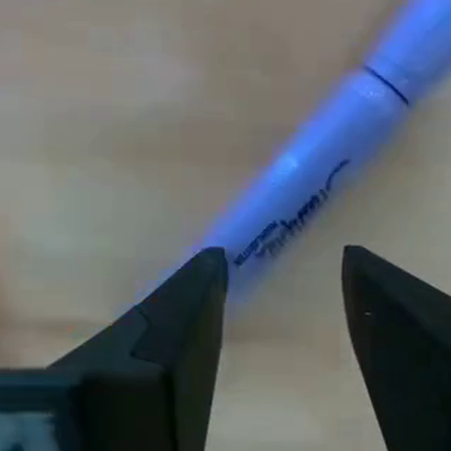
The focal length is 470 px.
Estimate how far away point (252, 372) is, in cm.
13.9
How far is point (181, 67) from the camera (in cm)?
11.1
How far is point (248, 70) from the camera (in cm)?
11.1
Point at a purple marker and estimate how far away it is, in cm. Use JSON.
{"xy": [437, 32], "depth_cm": 9.5}
